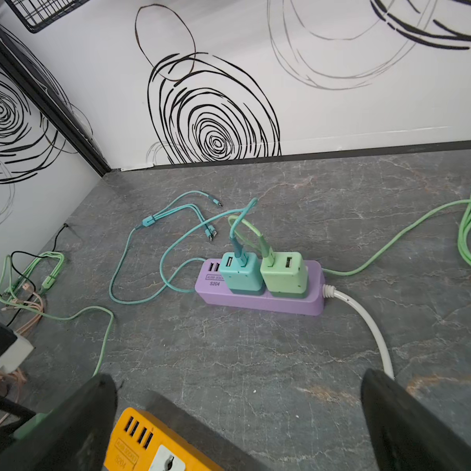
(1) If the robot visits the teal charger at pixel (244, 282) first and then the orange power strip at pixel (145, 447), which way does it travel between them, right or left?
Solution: left
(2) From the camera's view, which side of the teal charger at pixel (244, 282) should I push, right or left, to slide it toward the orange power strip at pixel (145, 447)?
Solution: right
